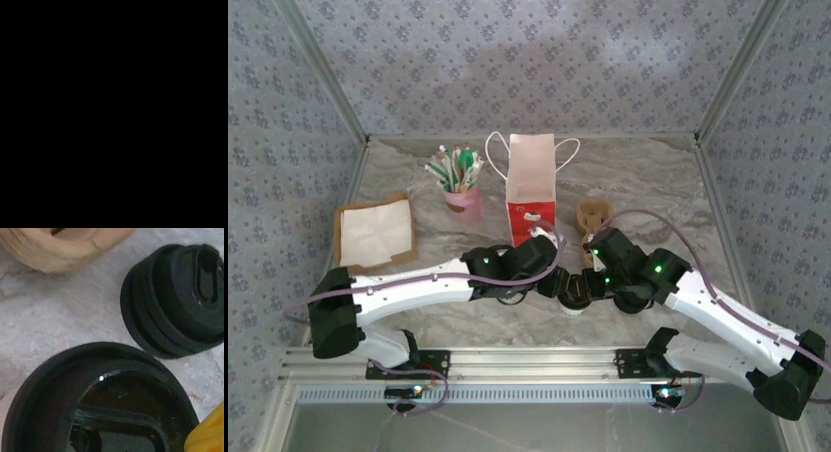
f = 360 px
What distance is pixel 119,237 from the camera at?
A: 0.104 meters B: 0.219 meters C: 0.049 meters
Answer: B
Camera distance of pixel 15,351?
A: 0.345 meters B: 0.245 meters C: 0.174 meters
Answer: B
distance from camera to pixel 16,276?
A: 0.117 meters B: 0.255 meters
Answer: B
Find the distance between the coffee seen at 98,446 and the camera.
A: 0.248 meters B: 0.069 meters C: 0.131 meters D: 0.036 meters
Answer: C
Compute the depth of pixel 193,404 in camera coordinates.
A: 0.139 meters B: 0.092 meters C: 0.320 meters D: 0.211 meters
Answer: C
